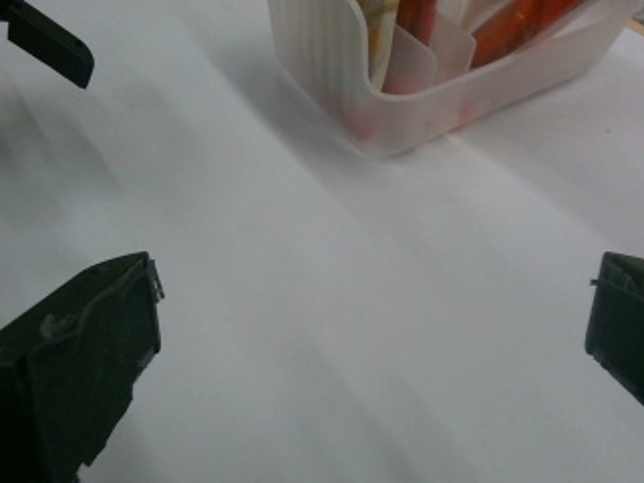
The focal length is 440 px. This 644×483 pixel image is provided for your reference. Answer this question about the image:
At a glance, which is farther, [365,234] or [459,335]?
[365,234]

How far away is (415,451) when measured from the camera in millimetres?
170

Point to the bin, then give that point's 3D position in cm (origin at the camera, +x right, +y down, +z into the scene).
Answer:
(377, 95), at (2.7, -7.2, 21.4)

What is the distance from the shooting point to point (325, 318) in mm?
202

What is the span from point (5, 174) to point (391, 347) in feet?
0.757

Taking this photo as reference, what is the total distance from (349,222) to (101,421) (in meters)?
0.177

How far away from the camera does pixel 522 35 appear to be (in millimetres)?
244

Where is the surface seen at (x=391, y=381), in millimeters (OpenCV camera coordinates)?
(30, 59, 185)

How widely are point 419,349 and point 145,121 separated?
0.213m

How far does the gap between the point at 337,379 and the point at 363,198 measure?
0.334 ft

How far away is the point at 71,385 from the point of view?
0.062m

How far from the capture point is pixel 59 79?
29.7 centimetres

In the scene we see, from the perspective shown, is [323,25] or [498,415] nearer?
[498,415]

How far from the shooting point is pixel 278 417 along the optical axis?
0.579 ft

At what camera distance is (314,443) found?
0.171m

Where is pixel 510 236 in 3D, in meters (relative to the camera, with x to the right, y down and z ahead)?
(0.100, -0.003, 0.229)

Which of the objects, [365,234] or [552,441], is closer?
[552,441]

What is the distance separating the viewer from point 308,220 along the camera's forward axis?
0.768ft
